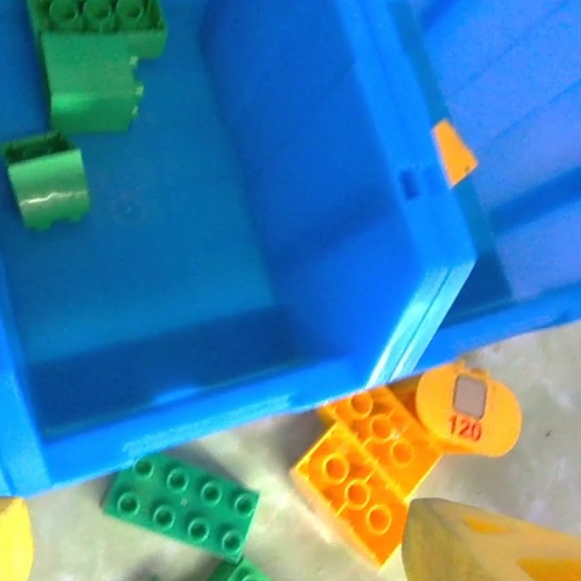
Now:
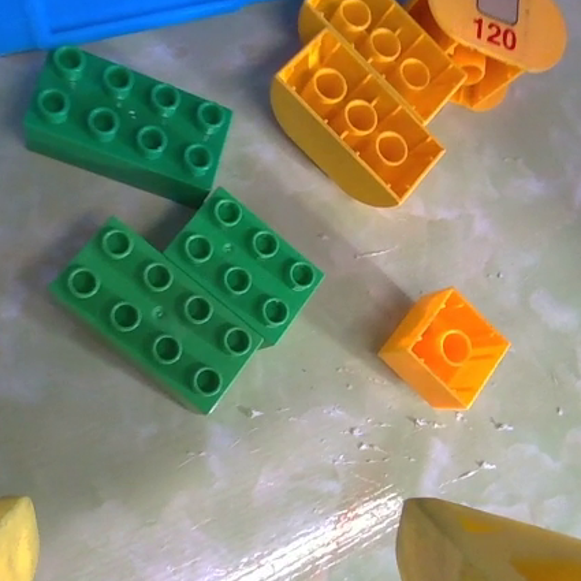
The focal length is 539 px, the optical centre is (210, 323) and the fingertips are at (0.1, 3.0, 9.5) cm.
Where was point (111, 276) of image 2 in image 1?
out of view
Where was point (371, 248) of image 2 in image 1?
[357, 580]
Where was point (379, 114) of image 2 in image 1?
[371, 491]
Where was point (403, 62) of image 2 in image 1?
[394, 443]
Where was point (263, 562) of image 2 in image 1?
out of view
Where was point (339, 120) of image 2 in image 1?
[340, 497]
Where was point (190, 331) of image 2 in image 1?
out of view
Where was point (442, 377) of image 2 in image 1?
out of view
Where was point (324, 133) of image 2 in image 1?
[327, 510]
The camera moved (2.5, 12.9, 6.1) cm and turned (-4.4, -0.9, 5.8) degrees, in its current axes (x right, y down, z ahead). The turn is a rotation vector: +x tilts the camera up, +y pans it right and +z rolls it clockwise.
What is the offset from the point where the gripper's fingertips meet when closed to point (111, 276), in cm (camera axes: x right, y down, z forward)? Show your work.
Same point in image 1: out of view, so can't triangulate
Depth: about 16.7 cm
Right of the camera = (x - centre x) * depth / focal length = (111 - 210) * 16.7 / 539 = -3.1 cm
Down from the camera = (y - centre y) * depth / focal length = (276 - 323) * 16.7 / 539 = -1.5 cm
From the fingertips = (right, down, depth) - fingertips = (-3.1, -1.5, 16.7) - (0.1, 3.0, 9.5) = (-3.2, -4.5, 7.2) cm
Between the fingers? no
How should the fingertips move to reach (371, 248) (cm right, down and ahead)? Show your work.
Same point in image 1: (357, 580)
Lens distortion: small
Without the rotation = (357, 580) rotated by (4.4, 0.9, -5.8) degrees = (384, 516)
Disparity in y = 516 - 248 = 268 px
Pixels from centre = 516 - 323 = 193 px
Depth = (focal length * move down - pixels from centre * move ahead) / disparity = (539 * 12.9 - 193 * 6.1) / 268 = (6953.1 - 1177.3) / 268 = 5775.8 / 268 = 21.6 cm
Right of the camera = (x - centre x) * depth / focal length = (371 - 210) * 21.6 / 539 = 6.5 cm
Down from the camera = (y - centre y) * depth / focal length = (248 - 323) * 21.6 / 539 = -3.0 cm
From the fingertips = (right, down, depth) - fingertips = (6.5, -3.0, 21.6) - (0.1, 3.0, 9.5) = (6.4, -6.0, 12.1) cm
Between the fingers? no
